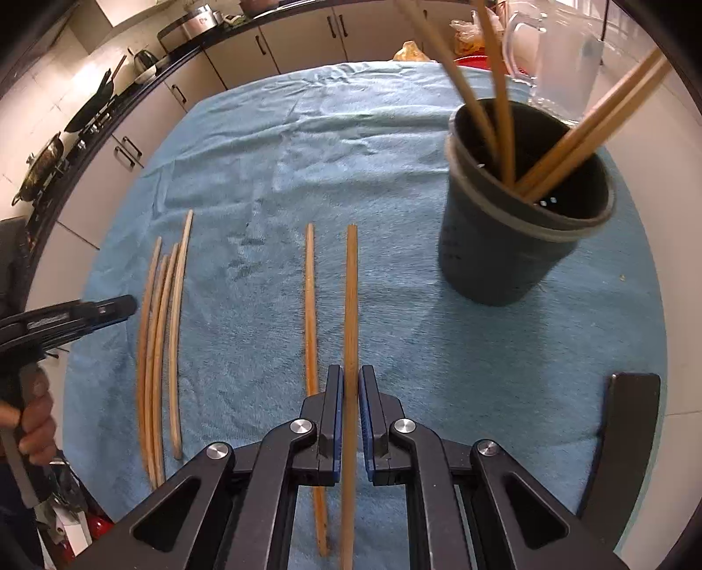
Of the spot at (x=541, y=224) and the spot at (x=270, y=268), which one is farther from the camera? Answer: the spot at (x=270, y=268)
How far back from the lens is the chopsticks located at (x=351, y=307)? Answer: approximately 13.8 cm
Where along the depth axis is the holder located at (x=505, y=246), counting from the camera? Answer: approximately 9.7 cm
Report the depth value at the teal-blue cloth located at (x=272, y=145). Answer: approximately 25.3 cm
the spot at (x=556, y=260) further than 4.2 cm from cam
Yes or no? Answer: yes
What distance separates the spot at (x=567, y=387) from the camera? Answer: approximately 12.8 cm
